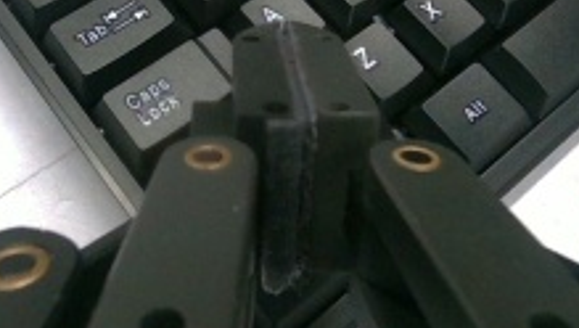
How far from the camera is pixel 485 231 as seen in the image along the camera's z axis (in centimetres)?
6.5

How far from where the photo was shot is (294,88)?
8.4 cm

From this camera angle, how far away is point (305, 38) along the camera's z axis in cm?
9.5

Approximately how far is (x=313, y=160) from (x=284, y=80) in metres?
0.013

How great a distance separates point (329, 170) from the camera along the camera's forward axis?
0.269 ft

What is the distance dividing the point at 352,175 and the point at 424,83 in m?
0.044

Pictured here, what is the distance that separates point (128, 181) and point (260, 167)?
3.4 centimetres

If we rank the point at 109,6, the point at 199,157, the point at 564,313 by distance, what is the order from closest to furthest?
the point at 564,313 → the point at 199,157 → the point at 109,6

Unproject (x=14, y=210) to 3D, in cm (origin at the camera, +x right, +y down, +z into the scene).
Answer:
(-5.6, 0.9, 11.3)

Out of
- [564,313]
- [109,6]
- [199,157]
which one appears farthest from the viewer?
[109,6]

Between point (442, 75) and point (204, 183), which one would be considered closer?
point (204, 183)

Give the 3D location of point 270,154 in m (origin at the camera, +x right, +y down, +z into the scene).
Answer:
(-0.003, -0.001, 0.080)

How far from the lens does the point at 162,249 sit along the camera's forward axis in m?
0.060

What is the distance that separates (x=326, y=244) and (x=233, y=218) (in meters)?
0.025

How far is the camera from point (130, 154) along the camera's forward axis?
104 mm

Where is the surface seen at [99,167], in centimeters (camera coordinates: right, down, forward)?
(-3.5, 0.1, 10.4)

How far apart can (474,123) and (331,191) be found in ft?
0.147

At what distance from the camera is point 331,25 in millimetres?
121

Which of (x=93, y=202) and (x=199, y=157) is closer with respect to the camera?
(x=199, y=157)

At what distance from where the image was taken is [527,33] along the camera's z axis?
12.3cm

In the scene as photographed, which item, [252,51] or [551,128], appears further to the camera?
[551,128]

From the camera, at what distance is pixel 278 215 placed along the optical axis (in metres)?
0.084

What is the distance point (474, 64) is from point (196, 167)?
0.070 m
